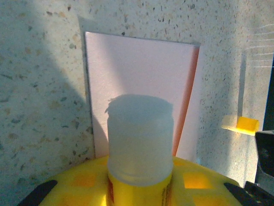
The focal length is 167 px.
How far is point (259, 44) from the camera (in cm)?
29.3
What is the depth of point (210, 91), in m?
0.175
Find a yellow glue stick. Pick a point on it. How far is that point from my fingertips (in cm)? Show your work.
Where the fingertips would meet: at (139, 164), depth ≈ 9.3 cm
Yellow glue stick: at (141, 137), depth ≈ 5.1 cm
Ahead = object depth − fingertip depth = 5.1 − 9.3 = -4.2 cm
Right of the fingertips ≈ 0.0 cm
Down from the fingertips ≈ -2.4 cm
Straight-line distance = √(ahead² + right² + down²) = √((-4.2)² + 0.0² + (-2.4)²) = 4.8 cm
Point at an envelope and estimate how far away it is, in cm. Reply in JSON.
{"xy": [137, 64], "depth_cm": 9.8}
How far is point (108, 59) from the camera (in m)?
0.084
